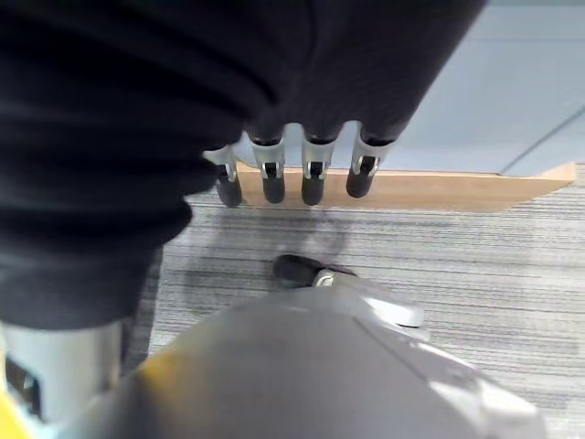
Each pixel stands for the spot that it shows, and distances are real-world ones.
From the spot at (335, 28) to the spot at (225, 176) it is 11.4 cm.
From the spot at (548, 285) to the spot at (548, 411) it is 22.4 cm.
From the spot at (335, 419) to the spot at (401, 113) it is 10.4 cm.
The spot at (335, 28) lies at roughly 5.2 cm from the camera.
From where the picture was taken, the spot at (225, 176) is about 15.9 cm away.
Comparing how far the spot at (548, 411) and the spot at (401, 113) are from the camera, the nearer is the spot at (401, 113).
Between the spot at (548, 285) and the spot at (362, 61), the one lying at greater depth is the spot at (548, 285).
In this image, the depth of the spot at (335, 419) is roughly 9.0 cm.
